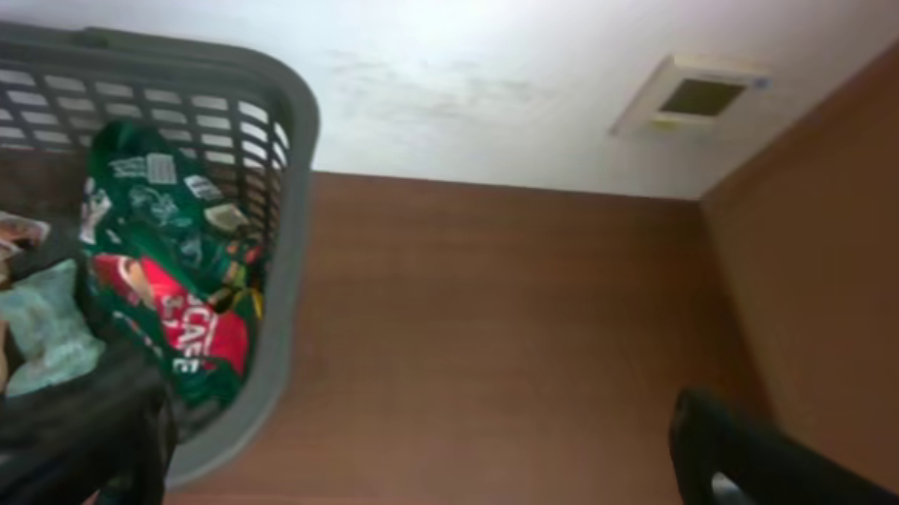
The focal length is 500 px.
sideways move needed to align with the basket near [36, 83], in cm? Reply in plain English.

With respect to the gripper tips, the lateral displacement of the basket near [36, 83] is 30 cm left.

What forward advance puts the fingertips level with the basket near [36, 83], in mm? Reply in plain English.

Ignoring sideways offset, the basket near [36, 83] is ahead of the fingertips along the gripper's axis by 322 mm.

